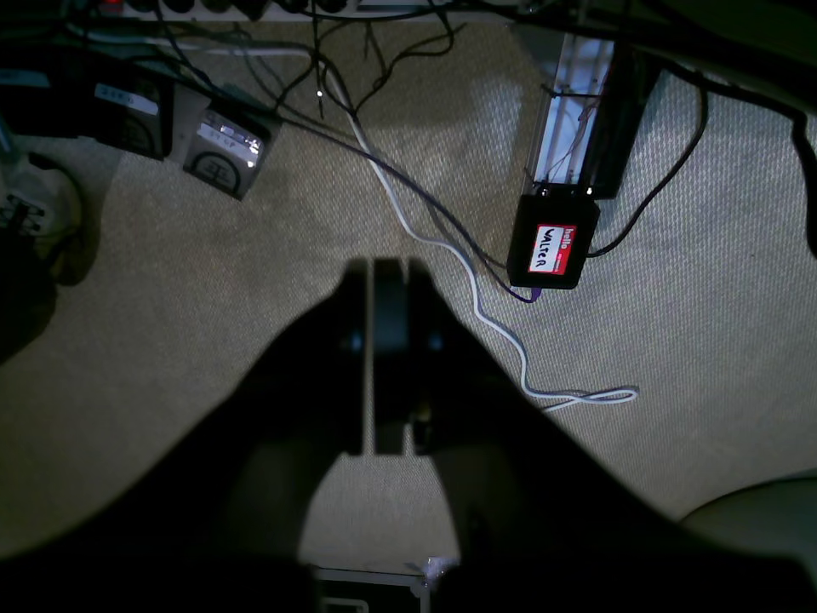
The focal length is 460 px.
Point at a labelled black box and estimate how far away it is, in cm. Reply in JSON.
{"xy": [552, 248], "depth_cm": 63.0}
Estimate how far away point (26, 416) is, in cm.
110.9
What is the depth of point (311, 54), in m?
0.59
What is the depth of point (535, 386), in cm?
92.6
